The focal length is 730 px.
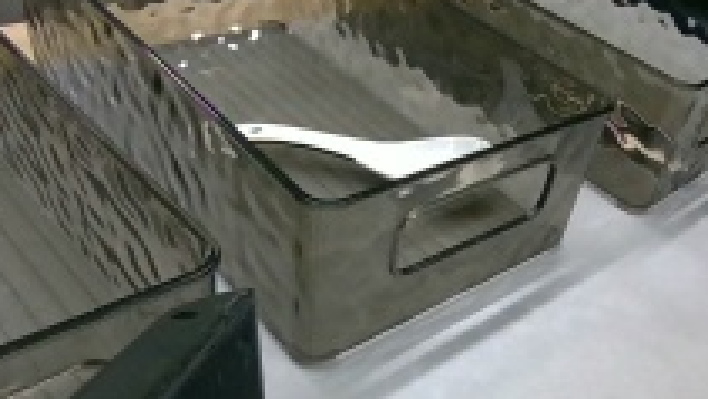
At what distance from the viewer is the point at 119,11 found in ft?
1.45

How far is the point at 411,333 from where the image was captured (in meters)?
0.29

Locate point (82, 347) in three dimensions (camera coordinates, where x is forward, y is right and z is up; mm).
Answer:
(185, -64, -36)

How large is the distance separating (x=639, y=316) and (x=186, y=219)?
20.1 cm

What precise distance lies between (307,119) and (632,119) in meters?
0.17

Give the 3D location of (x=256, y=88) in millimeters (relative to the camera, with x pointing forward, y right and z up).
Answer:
(433, -52, 61)

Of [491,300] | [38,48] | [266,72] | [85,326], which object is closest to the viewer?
[85,326]

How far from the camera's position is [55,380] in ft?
0.61

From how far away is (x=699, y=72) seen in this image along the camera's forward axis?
18.38 inches

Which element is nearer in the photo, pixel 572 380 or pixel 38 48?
pixel 572 380

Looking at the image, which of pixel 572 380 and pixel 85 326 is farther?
pixel 572 380

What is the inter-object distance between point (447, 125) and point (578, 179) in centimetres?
10.0

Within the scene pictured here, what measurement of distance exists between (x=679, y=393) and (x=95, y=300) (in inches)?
9.03

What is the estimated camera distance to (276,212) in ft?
0.80

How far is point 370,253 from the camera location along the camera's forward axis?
25.0 centimetres

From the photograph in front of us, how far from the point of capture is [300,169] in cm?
37.1

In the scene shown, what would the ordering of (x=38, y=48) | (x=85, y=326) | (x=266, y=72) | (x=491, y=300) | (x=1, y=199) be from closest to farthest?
(x=85, y=326) → (x=491, y=300) → (x=1, y=199) → (x=38, y=48) → (x=266, y=72)

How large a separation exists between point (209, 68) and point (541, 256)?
225mm

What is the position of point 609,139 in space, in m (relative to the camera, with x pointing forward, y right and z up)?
(0.371, 0.134, 0.032)

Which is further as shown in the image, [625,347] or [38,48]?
[38,48]

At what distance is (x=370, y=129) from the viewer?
1.343ft

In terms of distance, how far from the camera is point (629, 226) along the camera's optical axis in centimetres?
36.1

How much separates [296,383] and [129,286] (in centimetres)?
6.9
